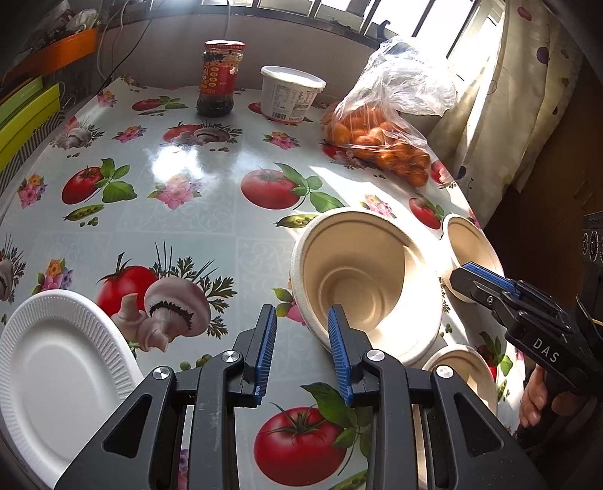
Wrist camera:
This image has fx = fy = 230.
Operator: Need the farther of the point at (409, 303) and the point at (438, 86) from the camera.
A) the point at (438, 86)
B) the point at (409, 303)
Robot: A
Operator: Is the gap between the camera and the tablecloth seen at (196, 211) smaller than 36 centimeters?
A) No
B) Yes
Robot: B
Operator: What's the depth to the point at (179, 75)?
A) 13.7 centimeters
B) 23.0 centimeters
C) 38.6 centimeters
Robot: C
